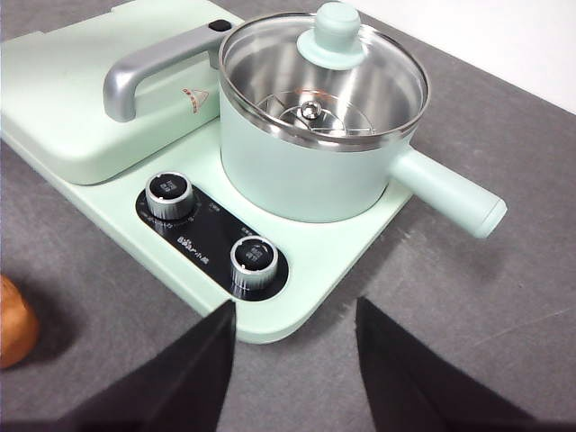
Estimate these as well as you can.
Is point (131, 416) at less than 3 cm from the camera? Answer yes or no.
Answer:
No.
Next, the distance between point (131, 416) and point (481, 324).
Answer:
Approx. 350 mm.
